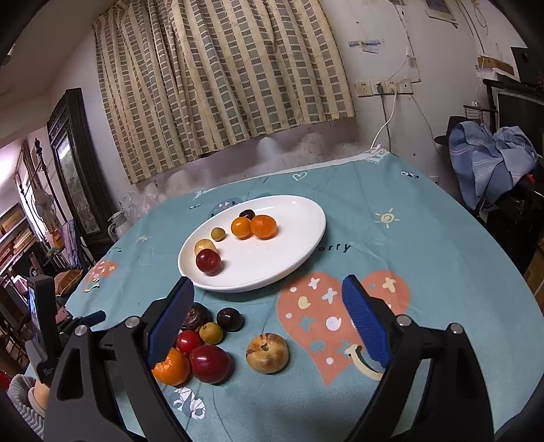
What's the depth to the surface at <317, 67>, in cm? approx. 75.4 centimeters
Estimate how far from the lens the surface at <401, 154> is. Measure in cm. approx. 95.8 centimeters
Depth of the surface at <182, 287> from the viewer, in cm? approx. 9.6 centimeters
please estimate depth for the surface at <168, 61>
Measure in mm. approx. 759 millimeters
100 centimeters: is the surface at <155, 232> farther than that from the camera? no
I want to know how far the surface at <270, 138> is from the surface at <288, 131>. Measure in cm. approx. 10.6 centimeters
